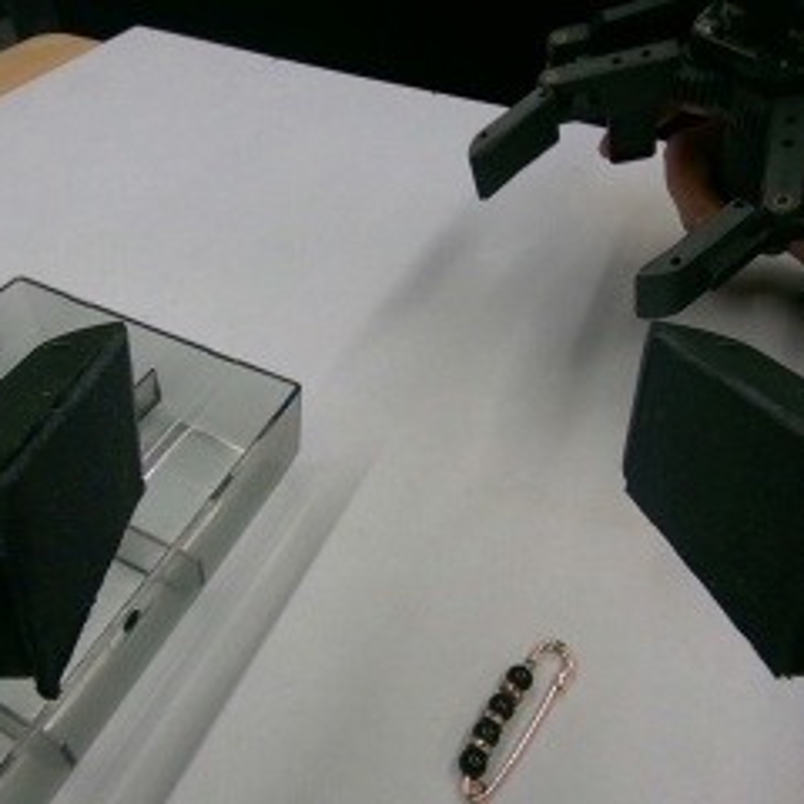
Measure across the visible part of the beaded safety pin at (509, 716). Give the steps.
Physical size ≈ 1.5 cm
Opposite edges: (490, 704), (535, 733)
Apparent size = √((535 - 490)² + (733 - 704)²) = 54 px
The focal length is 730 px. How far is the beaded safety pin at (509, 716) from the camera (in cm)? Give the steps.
Depth = focal length × physical size / apparent size = 730 × 1.5 / 54 = 20.3 cm
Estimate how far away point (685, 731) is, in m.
0.207
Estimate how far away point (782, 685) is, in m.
0.217
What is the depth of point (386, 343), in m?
0.321
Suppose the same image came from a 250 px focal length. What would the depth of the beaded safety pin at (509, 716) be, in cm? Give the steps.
Depth = focal length × physical size / apparent size = 250 × 1.5 / 54 = 6.9 cm
